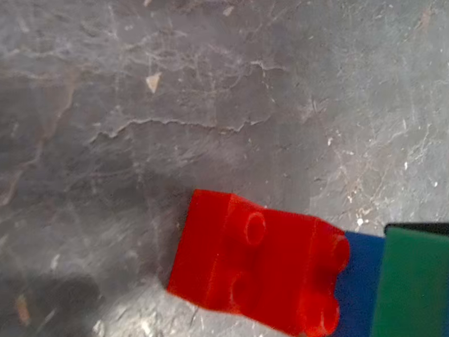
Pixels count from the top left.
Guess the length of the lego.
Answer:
50 mm, roughly.
